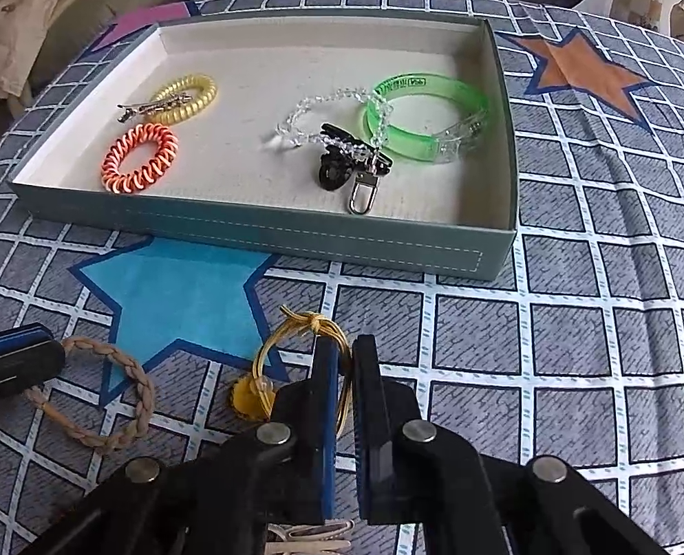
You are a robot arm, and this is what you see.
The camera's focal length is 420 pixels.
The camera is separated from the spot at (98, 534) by 2 in.
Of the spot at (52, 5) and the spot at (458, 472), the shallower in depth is the spot at (458, 472).
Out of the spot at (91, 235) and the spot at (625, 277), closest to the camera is the spot at (625, 277).
